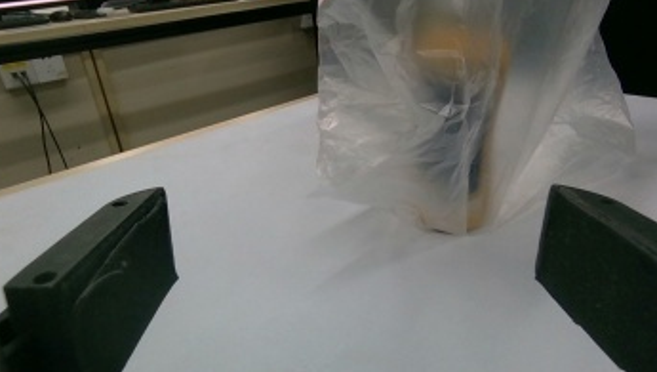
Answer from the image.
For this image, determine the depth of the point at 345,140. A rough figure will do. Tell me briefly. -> Looks like 11 in.
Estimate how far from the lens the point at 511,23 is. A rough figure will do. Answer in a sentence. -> That's 9 in.
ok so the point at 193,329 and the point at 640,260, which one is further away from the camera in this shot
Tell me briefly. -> The point at 193,329.
